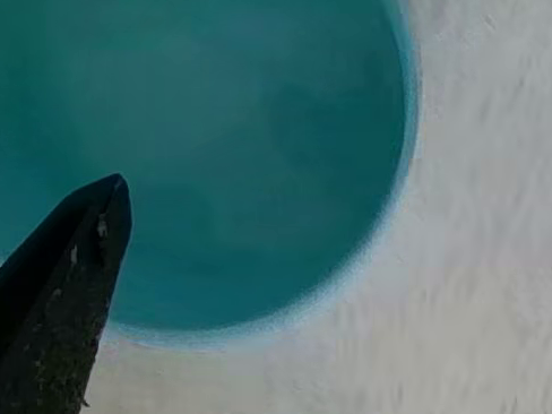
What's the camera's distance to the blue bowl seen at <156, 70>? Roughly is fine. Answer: 199 millimetres
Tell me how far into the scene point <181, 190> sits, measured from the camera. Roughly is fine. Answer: 205 millimetres
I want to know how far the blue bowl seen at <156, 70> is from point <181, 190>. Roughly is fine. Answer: 33 millimetres
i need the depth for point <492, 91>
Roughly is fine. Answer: 188 millimetres
